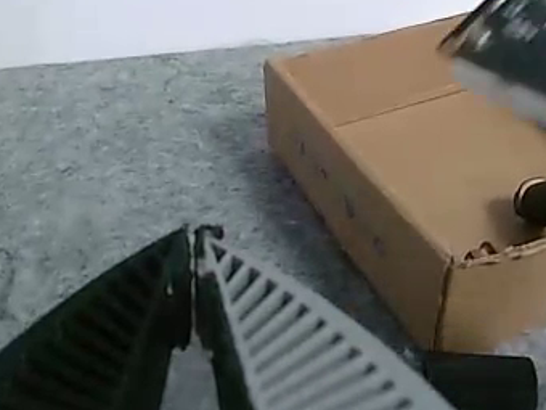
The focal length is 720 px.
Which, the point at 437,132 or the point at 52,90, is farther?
the point at 52,90

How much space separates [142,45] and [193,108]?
0.08 metres

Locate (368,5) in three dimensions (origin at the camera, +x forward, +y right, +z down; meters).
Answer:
(0.462, 0.062, -0.128)

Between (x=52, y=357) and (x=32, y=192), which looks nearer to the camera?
(x=52, y=357)

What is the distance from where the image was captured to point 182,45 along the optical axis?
1.523 feet

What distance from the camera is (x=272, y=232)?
32.2 centimetres

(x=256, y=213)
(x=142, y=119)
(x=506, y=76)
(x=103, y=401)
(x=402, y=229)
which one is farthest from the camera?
(x=142, y=119)

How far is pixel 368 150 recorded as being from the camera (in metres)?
0.36

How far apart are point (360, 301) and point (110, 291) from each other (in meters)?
0.19

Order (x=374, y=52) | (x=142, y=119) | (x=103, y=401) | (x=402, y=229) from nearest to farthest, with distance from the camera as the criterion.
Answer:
(x=103, y=401) → (x=402, y=229) → (x=374, y=52) → (x=142, y=119)

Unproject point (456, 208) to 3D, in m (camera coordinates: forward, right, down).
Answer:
(0.328, 0.081, 0.001)

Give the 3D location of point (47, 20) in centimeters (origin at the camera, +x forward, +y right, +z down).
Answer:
(44.1, -14.2, -11.6)

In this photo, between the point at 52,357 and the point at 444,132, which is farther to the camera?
the point at 444,132

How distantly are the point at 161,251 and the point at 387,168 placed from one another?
23.8cm

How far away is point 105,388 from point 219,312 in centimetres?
2.4

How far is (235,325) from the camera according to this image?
0.352ft

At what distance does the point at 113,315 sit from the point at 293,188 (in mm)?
241

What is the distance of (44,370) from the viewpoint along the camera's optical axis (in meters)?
0.09

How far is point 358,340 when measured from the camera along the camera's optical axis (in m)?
0.10

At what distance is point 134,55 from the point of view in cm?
46.2

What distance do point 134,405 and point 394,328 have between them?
0.637 feet

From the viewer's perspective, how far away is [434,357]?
0.25 m

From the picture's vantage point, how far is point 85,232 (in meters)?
0.33
